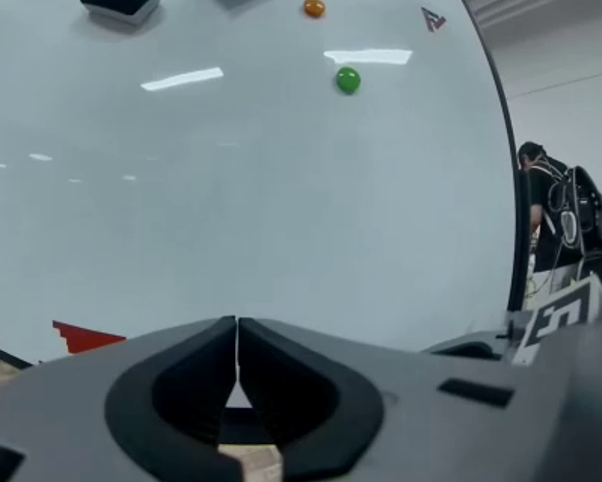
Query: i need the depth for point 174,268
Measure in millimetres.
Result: Somewhere near 212 millimetres.
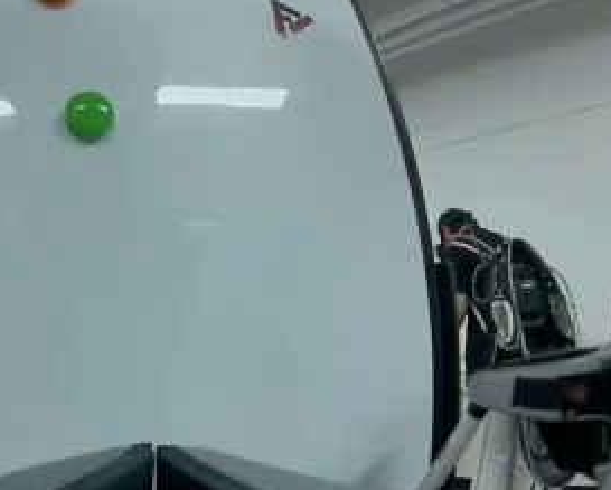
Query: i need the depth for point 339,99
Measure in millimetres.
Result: Somewhere near 353 millimetres.
